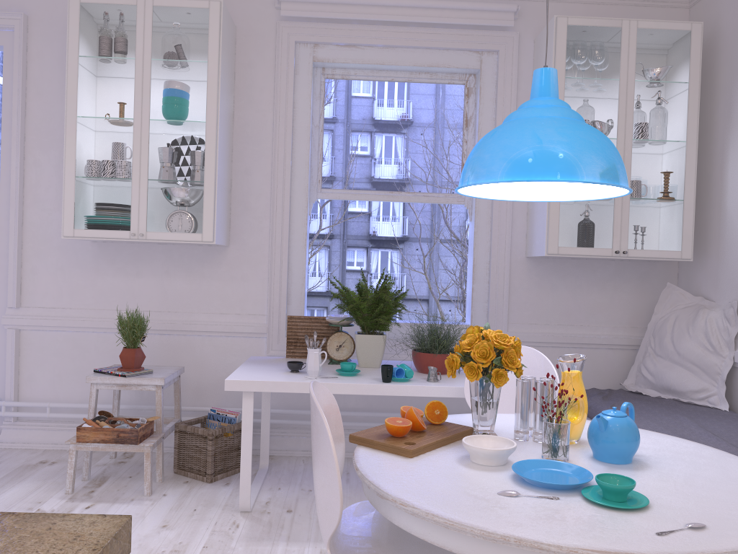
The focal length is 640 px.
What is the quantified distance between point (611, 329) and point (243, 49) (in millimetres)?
2796

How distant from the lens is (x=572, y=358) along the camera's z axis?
6.55 ft

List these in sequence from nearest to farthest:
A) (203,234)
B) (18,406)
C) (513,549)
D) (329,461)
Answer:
(513,549), (329,461), (203,234), (18,406)

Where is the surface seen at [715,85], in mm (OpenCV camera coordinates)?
(1942, -1073, 3584)

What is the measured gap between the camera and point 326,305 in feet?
23.6

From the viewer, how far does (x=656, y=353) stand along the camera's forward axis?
3.62 m

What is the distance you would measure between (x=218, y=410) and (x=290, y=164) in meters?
1.50

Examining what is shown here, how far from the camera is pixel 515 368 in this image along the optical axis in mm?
1915

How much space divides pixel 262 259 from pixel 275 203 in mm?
347

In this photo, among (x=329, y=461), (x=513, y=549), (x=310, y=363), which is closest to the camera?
(x=513, y=549)

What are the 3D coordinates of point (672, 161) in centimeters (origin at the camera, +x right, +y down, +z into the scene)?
(166, -63, 351)

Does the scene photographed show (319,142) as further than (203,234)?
Yes

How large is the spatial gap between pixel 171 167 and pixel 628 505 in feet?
9.24

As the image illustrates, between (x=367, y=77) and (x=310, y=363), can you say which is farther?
(x=367, y=77)

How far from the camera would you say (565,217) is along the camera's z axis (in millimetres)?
3494

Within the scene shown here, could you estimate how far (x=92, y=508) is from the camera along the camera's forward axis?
291cm

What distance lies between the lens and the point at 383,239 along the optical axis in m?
7.21

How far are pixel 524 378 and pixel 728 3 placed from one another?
2759 millimetres

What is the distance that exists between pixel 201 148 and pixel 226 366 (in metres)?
1.30

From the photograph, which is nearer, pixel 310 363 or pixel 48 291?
pixel 310 363

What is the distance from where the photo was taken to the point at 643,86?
11.5ft

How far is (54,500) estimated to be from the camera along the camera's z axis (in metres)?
2.98

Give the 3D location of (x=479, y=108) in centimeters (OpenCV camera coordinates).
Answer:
(68, -103, 390)
